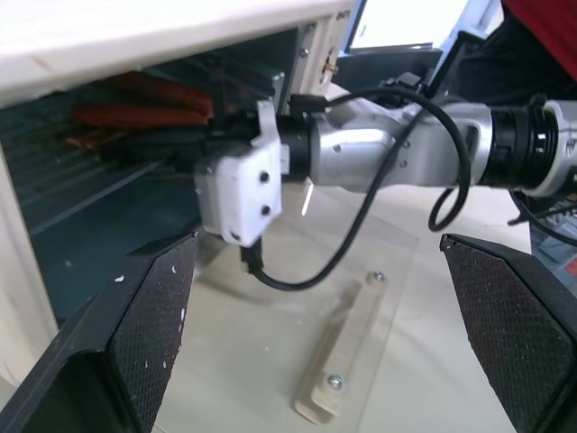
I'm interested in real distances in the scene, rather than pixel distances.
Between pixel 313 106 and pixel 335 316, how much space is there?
160 mm

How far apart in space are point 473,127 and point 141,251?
217 mm

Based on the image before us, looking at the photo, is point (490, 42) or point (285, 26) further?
point (490, 42)

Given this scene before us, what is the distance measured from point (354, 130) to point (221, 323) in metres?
0.161

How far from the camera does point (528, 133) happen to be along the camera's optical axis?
224 millimetres

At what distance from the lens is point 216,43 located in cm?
16.6

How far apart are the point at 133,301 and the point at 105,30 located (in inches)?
3.97

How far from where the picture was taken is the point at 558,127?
0.220 metres

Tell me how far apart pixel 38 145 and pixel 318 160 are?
224 millimetres

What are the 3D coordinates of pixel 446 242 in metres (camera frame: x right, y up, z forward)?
(0.046, -0.007, 0.104)

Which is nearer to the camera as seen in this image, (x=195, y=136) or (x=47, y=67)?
(x=47, y=67)

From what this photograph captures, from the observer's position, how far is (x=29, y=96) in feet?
0.356

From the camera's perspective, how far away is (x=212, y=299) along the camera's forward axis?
265 millimetres

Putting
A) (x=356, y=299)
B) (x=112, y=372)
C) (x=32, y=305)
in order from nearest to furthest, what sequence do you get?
(x=112, y=372) → (x=32, y=305) → (x=356, y=299)

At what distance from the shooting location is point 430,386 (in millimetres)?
258

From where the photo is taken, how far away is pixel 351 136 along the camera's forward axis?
224 millimetres

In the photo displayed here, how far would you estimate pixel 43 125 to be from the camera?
0.920 ft

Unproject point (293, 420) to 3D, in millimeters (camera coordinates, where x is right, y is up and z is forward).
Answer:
(2, -125, 217)

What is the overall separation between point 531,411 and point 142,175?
29.9 cm

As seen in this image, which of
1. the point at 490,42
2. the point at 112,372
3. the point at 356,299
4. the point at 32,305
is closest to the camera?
the point at 112,372

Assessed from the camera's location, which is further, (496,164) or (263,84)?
(263,84)

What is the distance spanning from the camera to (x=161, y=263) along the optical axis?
0.079 m

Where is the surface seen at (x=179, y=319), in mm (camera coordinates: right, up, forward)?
(-28, -26, 89)
